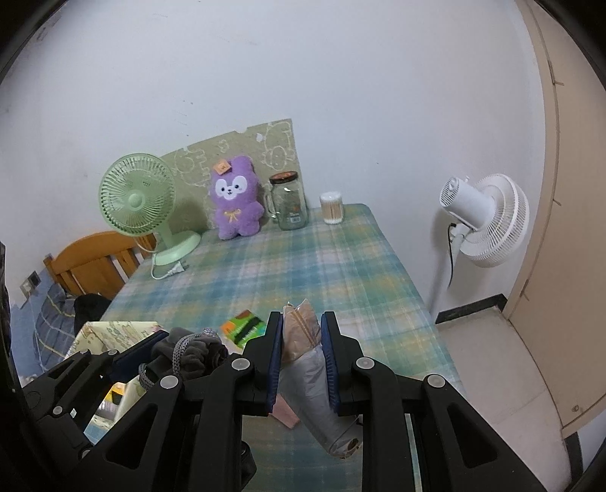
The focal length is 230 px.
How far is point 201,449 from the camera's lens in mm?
40

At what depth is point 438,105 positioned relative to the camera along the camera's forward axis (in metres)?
0.50

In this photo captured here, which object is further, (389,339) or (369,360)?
(389,339)

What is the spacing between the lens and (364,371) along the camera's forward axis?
0.07 m

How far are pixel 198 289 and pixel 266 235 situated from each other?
22.9 cm

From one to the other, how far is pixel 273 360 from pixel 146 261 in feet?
2.37

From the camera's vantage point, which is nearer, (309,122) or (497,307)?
(309,122)

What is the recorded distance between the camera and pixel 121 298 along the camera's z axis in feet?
1.57

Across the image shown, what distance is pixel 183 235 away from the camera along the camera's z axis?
2.189 feet

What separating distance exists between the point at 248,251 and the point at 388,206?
44.9cm

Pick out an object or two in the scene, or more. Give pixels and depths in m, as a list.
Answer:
- table [303, 265]: 0.460 m
- green-orange packet [242, 327]: 0.317 m
- white floor fan [485, 220]: 0.486 m

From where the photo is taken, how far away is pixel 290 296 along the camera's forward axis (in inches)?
15.38

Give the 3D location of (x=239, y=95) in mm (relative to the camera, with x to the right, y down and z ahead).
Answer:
(-166, -445, 497)

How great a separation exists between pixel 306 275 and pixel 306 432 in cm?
27.6

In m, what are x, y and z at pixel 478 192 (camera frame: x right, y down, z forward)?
(0.484, -0.187, 0.480)

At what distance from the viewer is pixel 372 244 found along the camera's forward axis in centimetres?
47.5

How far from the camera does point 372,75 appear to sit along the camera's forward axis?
1.530ft

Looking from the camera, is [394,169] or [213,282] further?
[394,169]
